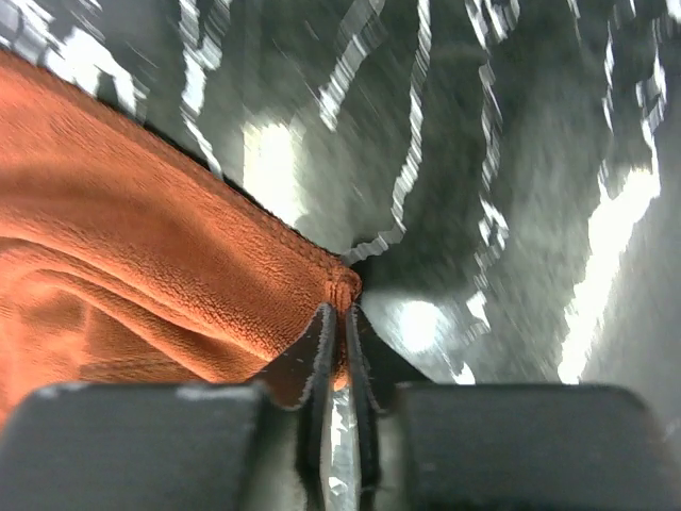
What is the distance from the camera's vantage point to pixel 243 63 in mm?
138

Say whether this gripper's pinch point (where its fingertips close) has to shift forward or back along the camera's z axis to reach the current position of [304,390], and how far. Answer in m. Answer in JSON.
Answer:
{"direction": "back", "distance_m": 0.073}

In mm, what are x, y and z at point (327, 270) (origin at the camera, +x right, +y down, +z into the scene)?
(-6, 4, 153)

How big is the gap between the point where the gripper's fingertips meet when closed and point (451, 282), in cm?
4.3

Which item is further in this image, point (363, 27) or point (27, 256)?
point (27, 256)

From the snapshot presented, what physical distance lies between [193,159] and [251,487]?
0.456 ft

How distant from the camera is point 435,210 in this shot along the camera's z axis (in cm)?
14.4

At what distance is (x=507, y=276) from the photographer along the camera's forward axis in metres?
0.148

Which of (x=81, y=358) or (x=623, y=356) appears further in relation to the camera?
(x=81, y=358)

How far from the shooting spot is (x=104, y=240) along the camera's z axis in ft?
0.481

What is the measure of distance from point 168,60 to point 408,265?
0.111 metres

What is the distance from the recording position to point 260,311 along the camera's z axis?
0.154m

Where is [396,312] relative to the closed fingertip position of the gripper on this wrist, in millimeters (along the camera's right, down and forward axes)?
(22, 1, 12)

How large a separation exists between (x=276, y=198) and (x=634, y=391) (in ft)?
0.498

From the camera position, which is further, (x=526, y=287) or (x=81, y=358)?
(x=81, y=358)

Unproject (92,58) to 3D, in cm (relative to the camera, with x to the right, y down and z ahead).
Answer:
(-9.1, -7.2, 14.8)

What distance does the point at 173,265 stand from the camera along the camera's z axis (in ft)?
0.489

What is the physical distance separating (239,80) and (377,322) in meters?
0.101

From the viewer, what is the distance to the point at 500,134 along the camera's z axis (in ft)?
0.429

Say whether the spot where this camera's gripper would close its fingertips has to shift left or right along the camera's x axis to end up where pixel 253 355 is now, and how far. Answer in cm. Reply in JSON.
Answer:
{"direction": "left", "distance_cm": 3.4}

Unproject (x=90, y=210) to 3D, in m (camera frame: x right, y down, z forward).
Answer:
(-0.093, -0.018, 0.151)

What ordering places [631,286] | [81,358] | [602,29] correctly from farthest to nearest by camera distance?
1. [81,358]
2. [631,286]
3. [602,29]

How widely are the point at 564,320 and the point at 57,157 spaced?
19.8cm

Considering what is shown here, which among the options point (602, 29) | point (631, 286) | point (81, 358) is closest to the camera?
point (602, 29)

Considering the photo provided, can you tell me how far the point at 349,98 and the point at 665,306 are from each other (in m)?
0.128

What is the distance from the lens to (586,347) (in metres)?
0.151

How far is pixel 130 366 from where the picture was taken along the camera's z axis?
17.5cm
